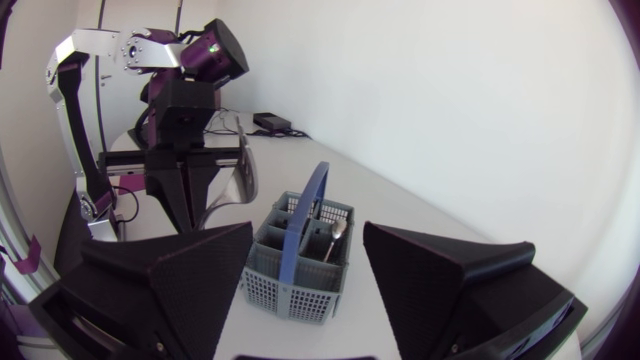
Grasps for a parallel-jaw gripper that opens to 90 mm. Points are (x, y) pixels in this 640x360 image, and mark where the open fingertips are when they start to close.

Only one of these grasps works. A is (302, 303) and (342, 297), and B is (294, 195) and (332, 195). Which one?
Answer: B

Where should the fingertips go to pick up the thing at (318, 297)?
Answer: [[291, 192], [334, 199]]

